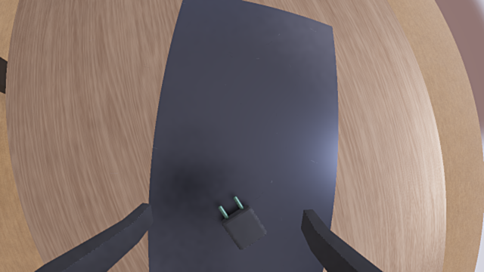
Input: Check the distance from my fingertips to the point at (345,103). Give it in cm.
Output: ~23.8 centimeters
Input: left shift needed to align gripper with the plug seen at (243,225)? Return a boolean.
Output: False
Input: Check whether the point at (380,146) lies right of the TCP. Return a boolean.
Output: True
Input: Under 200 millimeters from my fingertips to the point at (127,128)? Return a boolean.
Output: True
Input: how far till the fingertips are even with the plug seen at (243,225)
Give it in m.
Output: ~0.073 meters
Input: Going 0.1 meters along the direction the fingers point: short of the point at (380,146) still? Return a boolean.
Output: True
